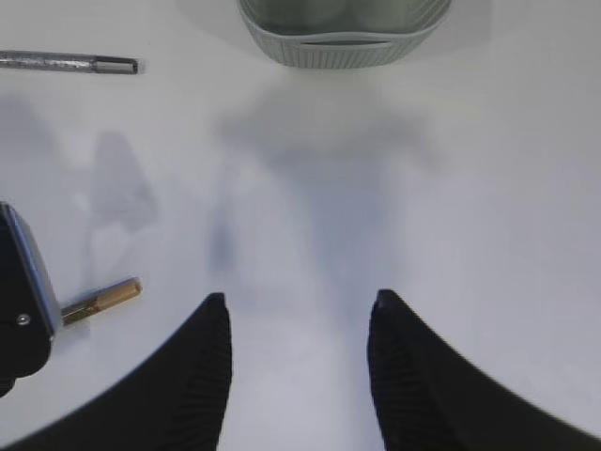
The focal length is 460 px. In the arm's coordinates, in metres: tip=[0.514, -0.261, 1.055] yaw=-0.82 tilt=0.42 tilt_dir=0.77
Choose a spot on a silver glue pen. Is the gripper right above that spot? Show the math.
Silver glue pen: at (11, 58)
Going straight down, the gripper lands at: (295, 234)
Error right in the picture ~ -0.234 m
Error up in the picture ~ 0.148 m
Picture right, in the arm's axes = (cos(yaw), sin(yaw)) = (cos(-0.82), sin(-0.82)) = (0.682, -0.731)
Picture up, in the arm's axes = (-sin(yaw), cos(yaw)) = (0.731, 0.682)
Move = error right * picture right + error up * picture up = -0.234 * (0.682, -0.731) + 0.148 * (0.731, 0.682) = (-0.051, 0.272) m
New position = tip + move = (0.514, -0.261) + (-0.051, 0.272) = (0.463, 0.011) m
Length of the move = sqrt((-0.051)**2 + 0.272**2) = 0.277 m
Lined up (within 0.02 m)? 0.277 >= 0.02, so no
